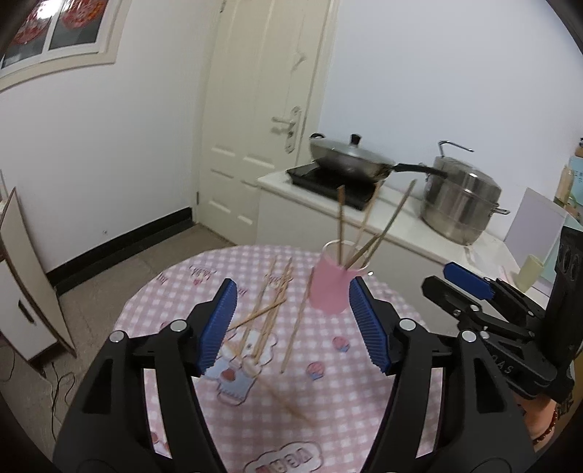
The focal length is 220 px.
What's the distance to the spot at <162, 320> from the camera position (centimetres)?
29.2 cm

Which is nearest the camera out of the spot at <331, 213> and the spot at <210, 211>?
the spot at <331, 213>

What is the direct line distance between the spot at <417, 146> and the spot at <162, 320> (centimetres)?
104.6 cm

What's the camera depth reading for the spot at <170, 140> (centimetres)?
135.4 cm

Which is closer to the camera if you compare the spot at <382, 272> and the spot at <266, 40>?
the spot at <382, 272>

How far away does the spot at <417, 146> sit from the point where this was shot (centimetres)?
83.3 cm

